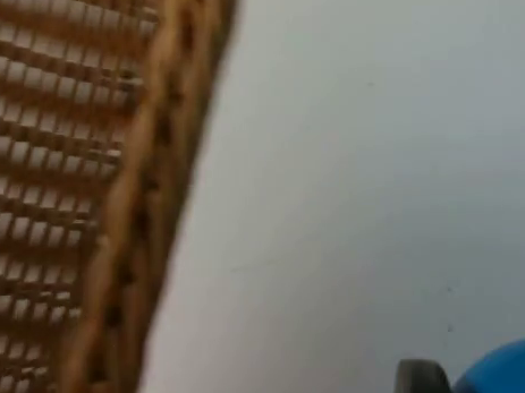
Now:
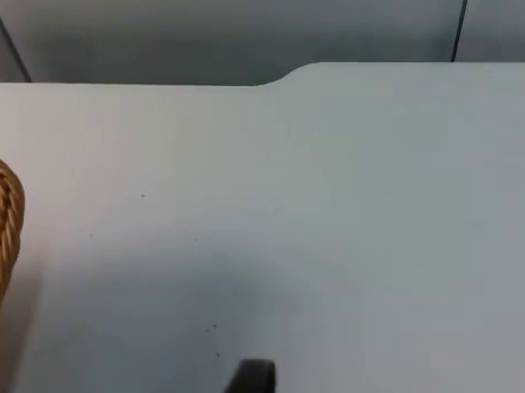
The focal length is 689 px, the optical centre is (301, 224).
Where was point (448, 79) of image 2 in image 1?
out of view
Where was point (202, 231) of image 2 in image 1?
[435, 143]
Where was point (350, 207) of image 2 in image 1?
out of view
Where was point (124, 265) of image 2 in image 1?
[331, 167]
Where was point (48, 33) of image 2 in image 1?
out of view
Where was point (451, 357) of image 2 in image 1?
out of view
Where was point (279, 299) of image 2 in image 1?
[524, 263]
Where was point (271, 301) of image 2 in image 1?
[513, 264]
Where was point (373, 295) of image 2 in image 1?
out of view
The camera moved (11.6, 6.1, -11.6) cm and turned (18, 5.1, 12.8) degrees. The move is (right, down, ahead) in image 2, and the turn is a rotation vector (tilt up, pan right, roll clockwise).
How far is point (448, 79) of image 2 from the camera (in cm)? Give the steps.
Match in image 1: out of view, so can't triangulate
Depth by eye ≈ 58.4 cm
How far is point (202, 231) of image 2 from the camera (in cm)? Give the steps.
Match in image 1: (435, 143)
Lens distortion: small
Corrected for the turn = (435, 143) rotated by (-18, -5.1, -12.8) degrees = (376, 339)
Disparity in x = 376 − 202 = 174 px
Pixels from centre = 376 − 301 = 75 px
Depth = (focal length × move right − pixels from centre × move ahead) ÷ disparity = (689 × 11.6 − 75 × (-11.6)) ÷ 174 = (7992.4 − (-870)) ÷ 174 = 8862.4 ÷ 174 = 50.9 cm
